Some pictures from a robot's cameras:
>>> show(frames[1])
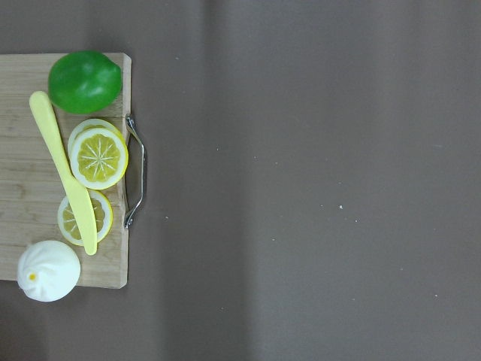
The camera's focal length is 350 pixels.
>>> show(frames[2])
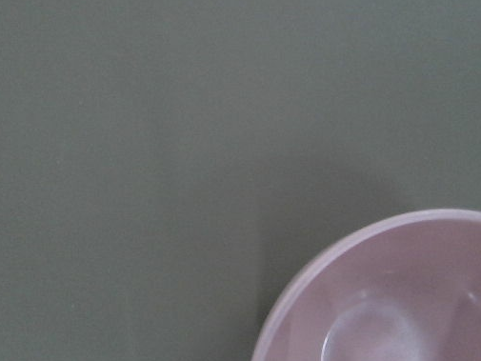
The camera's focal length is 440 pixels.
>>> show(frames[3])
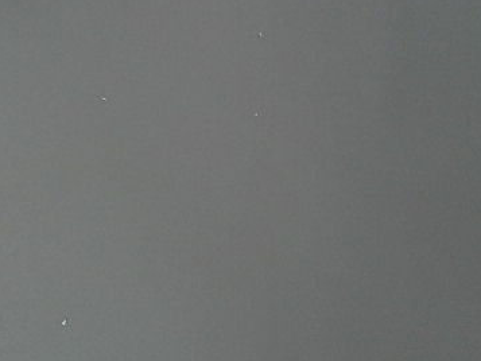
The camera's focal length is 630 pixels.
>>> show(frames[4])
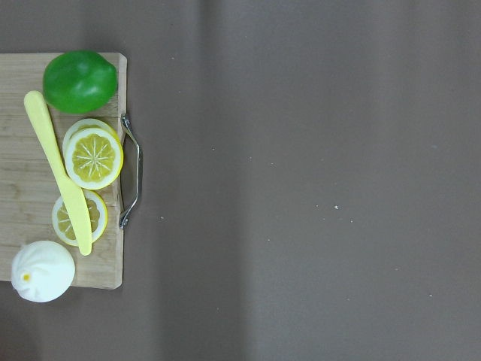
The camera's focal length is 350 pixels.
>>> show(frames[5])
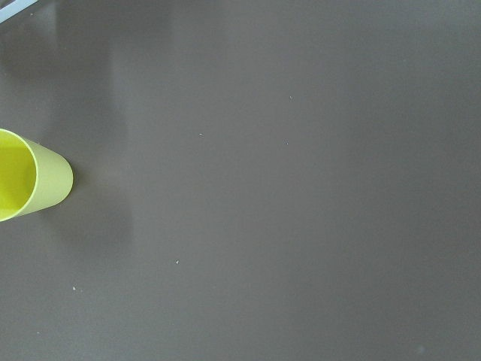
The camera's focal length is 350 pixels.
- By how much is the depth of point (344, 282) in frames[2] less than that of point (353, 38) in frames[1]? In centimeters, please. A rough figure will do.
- 14 cm
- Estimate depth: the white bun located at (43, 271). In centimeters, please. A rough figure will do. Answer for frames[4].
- 33 cm
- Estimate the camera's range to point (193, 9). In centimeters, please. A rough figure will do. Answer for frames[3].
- 36 cm
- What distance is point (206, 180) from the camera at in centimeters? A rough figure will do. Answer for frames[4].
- 36 cm
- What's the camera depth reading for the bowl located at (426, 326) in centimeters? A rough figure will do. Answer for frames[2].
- 20 cm
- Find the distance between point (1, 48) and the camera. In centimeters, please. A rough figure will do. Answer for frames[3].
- 35 cm
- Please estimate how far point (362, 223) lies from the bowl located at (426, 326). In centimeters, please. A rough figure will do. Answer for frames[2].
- 5 cm
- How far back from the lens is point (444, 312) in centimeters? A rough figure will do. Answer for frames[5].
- 36 cm
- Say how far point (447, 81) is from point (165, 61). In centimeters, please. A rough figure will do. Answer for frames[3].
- 16 cm
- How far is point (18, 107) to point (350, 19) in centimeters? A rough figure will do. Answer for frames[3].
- 20 cm
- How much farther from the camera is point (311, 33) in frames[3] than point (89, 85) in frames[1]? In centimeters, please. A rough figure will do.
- 6 cm
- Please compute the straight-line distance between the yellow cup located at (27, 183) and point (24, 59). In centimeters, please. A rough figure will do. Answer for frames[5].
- 13 cm
